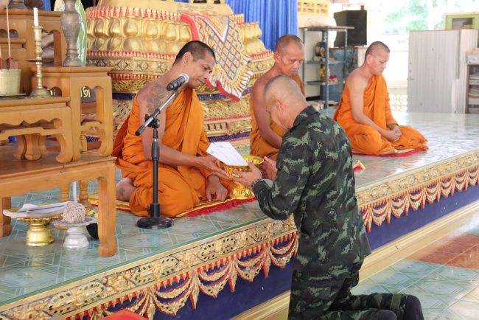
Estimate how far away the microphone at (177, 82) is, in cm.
285.9
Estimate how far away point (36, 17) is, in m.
2.186
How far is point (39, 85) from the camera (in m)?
2.242
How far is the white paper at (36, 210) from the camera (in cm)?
284.0
